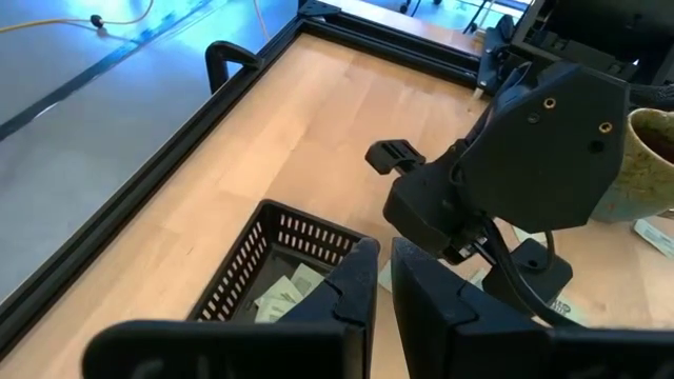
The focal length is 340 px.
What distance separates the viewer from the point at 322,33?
573mm

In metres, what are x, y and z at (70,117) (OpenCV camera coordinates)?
(-1.212, -0.340, 1.513)

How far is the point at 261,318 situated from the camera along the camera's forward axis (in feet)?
0.925

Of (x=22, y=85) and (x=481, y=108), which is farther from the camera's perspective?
(x=22, y=85)

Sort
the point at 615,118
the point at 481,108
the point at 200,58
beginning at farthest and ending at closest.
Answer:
the point at 200,58, the point at 481,108, the point at 615,118

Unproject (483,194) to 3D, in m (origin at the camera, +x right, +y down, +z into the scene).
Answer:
(0.073, 0.001, 0.172)

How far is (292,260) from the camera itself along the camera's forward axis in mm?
327

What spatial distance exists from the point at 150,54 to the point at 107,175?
2.870ft

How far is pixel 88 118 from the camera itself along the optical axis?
1.526 m

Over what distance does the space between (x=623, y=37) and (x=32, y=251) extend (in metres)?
1.549

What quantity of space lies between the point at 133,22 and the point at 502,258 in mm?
2479

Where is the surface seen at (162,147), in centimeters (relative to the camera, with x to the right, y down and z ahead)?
(-19.1, -4.9, 36.5)

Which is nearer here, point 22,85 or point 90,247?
point 90,247

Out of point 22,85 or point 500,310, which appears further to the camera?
point 22,85

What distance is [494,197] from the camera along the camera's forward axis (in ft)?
0.557

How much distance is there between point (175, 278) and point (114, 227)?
77 mm

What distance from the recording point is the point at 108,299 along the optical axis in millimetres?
285

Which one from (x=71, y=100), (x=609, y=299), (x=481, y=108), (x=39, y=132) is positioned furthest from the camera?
(x=71, y=100)

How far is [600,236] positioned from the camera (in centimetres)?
40.6

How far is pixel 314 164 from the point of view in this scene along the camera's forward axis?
409 mm

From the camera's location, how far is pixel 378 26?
1.928ft

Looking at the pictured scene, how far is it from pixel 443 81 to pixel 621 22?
1.286 feet

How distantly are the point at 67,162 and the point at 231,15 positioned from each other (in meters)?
1.410
